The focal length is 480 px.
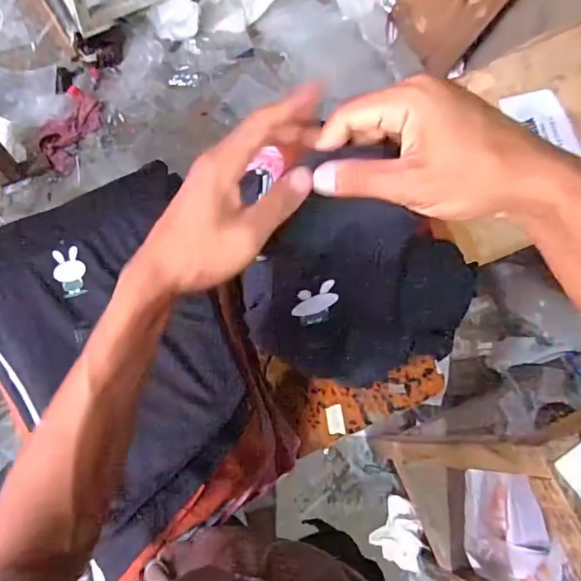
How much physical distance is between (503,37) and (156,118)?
45.21 inches

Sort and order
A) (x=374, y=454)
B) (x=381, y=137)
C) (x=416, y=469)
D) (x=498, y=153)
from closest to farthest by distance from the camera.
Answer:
(x=498, y=153)
(x=381, y=137)
(x=416, y=469)
(x=374, y=454)

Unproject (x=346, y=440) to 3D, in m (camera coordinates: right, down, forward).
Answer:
(0.158, 0.459, 1.454)

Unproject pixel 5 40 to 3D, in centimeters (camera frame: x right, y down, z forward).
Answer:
(-105.4, -90.9, 169.6)

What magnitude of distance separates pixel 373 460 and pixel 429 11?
152.1cm

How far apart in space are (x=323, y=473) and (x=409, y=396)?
75.7 centimetres

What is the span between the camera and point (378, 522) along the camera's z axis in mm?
1428

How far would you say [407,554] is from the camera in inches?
54.76

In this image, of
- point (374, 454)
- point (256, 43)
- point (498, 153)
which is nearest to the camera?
point (498, 153)

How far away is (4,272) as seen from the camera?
24.66 inches

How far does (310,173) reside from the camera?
1.134 feet

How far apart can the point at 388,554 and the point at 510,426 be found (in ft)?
1.656

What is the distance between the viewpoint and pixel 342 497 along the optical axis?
1.419m

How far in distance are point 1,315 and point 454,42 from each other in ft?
5.679

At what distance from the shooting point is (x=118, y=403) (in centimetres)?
32.9

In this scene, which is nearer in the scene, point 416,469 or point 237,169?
point 237,169

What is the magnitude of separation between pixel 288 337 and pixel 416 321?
19.9 cm

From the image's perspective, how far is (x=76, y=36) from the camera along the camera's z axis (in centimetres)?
168.9

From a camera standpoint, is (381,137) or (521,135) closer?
(521,135)

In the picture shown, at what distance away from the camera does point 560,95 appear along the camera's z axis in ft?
3.730

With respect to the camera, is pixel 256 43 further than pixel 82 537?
Yes

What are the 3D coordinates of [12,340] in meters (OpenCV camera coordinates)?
(-0.395, 0.071, 0.621)

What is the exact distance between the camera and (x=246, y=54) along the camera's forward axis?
71.18 inches
